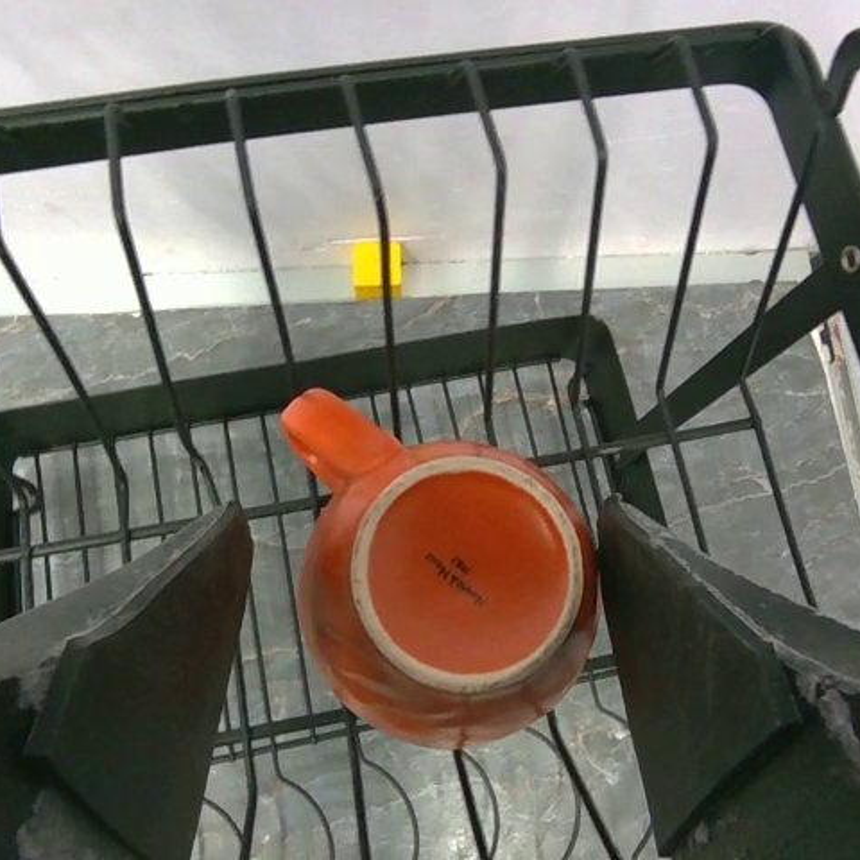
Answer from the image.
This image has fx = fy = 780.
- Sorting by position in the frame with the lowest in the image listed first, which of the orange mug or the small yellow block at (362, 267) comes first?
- The orange mug
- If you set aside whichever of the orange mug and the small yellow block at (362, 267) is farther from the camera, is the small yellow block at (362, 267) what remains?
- No
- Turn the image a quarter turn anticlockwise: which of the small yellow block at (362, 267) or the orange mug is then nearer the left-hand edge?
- The small yellow block
